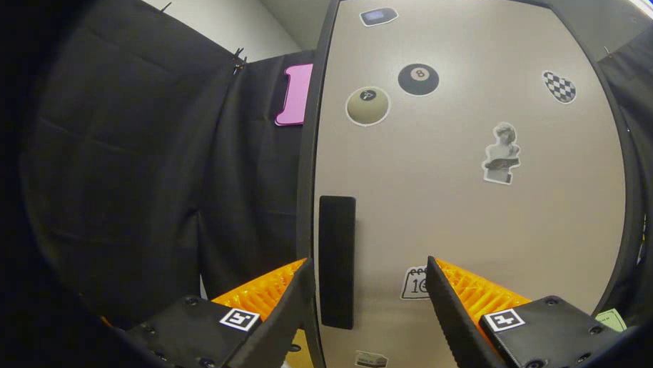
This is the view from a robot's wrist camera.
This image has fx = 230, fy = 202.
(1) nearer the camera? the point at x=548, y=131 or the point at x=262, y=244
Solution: point at x=548, y=131
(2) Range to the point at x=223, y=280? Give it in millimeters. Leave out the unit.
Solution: 773
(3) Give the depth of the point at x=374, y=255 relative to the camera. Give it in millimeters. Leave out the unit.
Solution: 186
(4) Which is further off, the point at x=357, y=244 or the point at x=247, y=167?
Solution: point at x=247, y=167
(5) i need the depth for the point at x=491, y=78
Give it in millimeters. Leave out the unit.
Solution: 153
